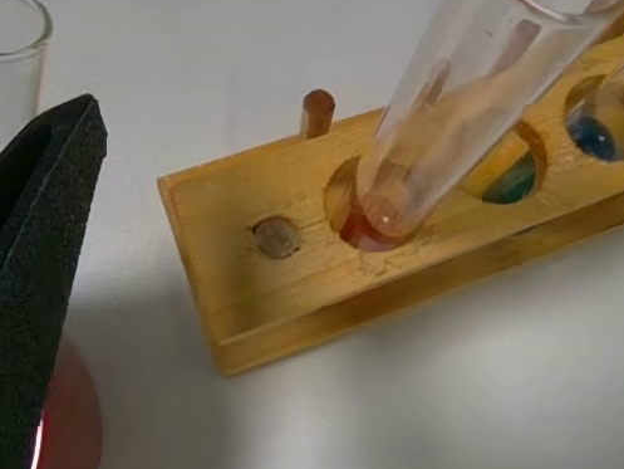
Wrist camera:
pixel (507, 148)-pixel (122, 181) closer to camera: pixel (507, 148)
pixel (269, 98) distance from lens: 10.8 in
pixel (166, 454) camera distance: 9.6 in
3D distance between pixel (225, 79) and pixel (122, 181): 1.9 in
